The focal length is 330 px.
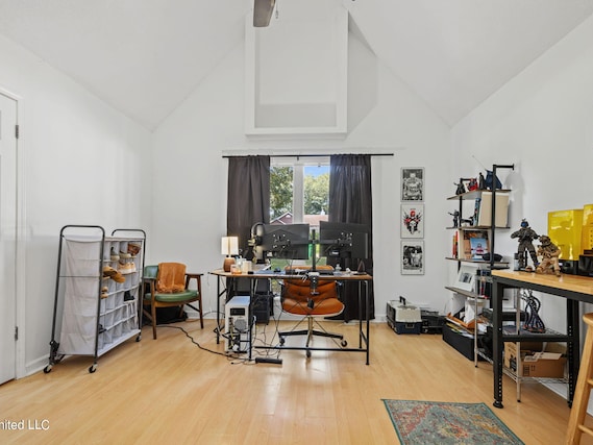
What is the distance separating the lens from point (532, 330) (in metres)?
2.54

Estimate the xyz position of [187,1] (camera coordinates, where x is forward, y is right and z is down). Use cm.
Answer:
(341, -115, -231)

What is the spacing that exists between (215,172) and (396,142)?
2.58 metres

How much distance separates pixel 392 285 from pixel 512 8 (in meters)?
3.20

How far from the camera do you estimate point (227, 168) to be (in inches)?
184

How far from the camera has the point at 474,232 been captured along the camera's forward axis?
3.54 metres

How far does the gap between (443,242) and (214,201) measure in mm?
3231

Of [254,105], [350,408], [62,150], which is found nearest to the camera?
[350,408]

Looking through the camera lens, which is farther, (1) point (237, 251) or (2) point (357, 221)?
(2) point (357, 221)

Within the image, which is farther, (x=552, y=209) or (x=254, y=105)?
(x=254, y=105)

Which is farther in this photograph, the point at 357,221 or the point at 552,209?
the point at 357,221

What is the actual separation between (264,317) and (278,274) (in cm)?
141

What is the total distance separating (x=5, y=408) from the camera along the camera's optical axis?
216 cm

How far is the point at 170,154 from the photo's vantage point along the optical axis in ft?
15.4

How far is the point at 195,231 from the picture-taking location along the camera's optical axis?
4.64 m

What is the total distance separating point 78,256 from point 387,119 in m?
4.00

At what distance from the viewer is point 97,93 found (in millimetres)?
3478

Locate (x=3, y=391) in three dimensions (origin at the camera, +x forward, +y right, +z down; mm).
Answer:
(2388, -2169, 1250)

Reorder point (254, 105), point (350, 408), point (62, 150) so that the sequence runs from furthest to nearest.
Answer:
point (254, 105) > point (62, 150) > point (350, 408)

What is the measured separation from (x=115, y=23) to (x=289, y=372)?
3.48 metres

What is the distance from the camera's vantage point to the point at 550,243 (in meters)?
2.19

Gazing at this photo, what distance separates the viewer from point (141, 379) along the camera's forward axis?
104 inches

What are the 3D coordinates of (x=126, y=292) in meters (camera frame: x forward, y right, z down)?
(3.45, -1.81, 0.74)
